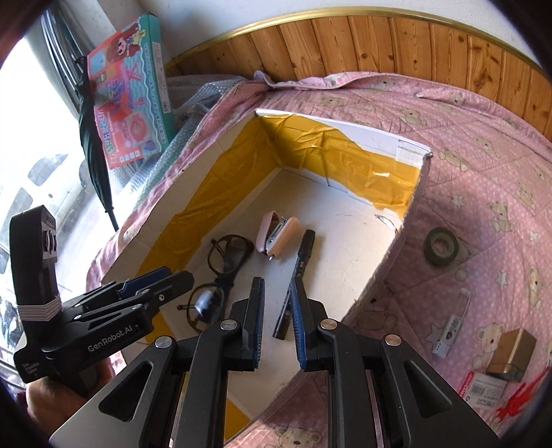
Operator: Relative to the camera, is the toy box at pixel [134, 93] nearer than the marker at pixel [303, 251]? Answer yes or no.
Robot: no
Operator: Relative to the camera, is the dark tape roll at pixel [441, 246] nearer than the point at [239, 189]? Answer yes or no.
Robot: yes
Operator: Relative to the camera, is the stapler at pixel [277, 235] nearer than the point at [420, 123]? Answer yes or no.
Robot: yes
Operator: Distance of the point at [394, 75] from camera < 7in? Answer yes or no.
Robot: no
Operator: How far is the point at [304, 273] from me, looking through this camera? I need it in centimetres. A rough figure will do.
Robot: about 24cm
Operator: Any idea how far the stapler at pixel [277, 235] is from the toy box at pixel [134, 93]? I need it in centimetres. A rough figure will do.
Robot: about 61cm
